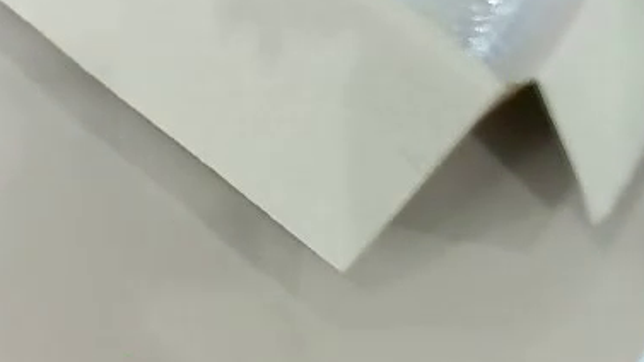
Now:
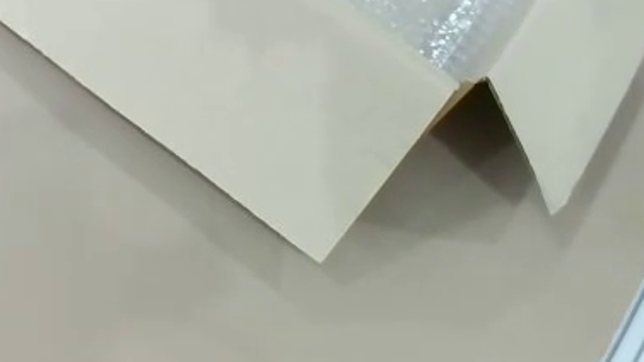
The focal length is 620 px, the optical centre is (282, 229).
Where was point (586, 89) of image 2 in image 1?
[636, 90]
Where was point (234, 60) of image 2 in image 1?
[255, 49]
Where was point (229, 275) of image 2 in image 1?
[245, 279]
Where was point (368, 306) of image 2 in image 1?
[392, 315]
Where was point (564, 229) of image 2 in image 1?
[605, 235]
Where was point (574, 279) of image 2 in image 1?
[611, 289]
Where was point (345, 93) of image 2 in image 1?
[377, 89]
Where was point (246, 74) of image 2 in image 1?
[268, 64]
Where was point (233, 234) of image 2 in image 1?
[250, 235]
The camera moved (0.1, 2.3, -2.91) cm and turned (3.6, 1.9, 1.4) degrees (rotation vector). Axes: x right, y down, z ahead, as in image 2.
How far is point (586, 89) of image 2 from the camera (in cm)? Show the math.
Same point in image 1: (636, 90)
Lens distortion: too large to triangulate
Depth by eye ≈ 36.0 cm
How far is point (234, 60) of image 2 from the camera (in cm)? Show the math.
Same point in image 1: (255, 49)
Lens distortion: small
With the camera's turn undone = (255, 49) rotated by (-3.6, -1.9, -1.4) degrees = (231, 91)
Disparity in y = 91 - 60 = 31 px
Pixels from centre = 91 - 229 = -138 px
Depth = (focal length * move down - pixels from centre * move ahead) / disparity = (620 * 2.3 - (-138) * (-2.91)) / 31 = (1426 - 401.58) / 31 = 1024.42 / 31 = 33.0 cm
